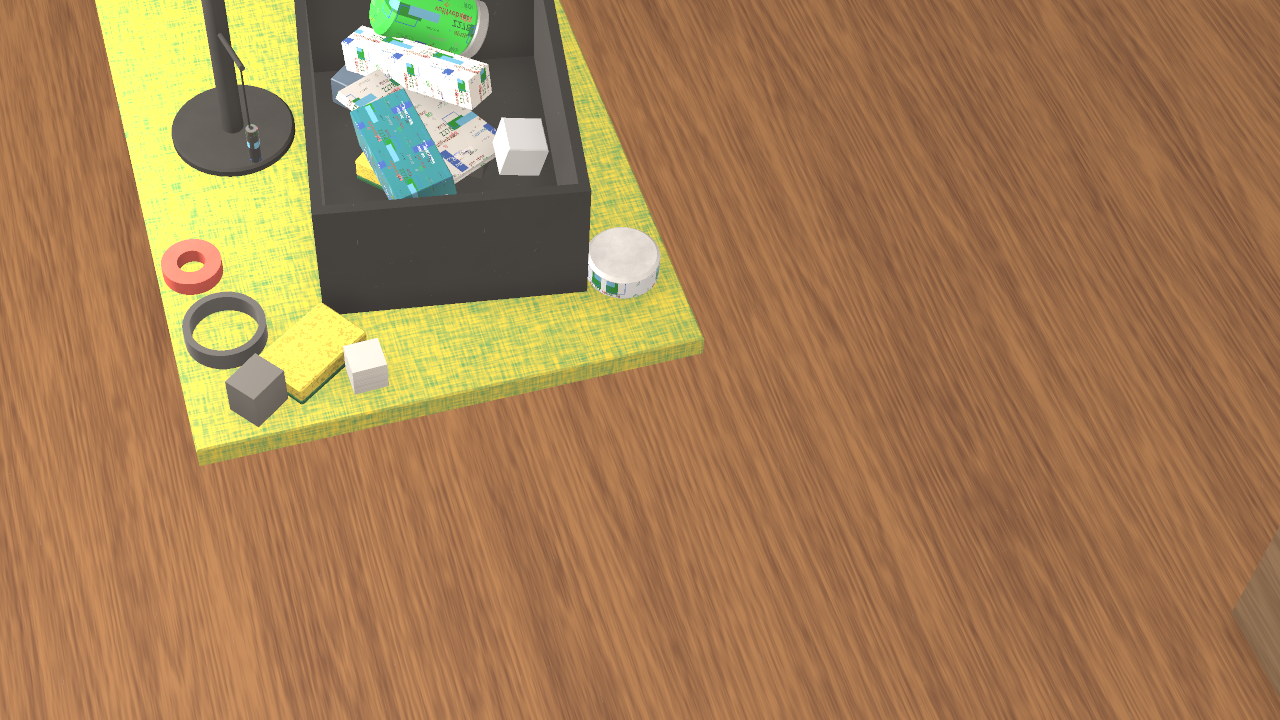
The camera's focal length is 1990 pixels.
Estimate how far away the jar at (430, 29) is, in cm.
235.7
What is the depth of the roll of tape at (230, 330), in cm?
224.8
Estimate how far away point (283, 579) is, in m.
3.127
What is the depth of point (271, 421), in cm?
215.5
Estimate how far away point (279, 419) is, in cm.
215.7
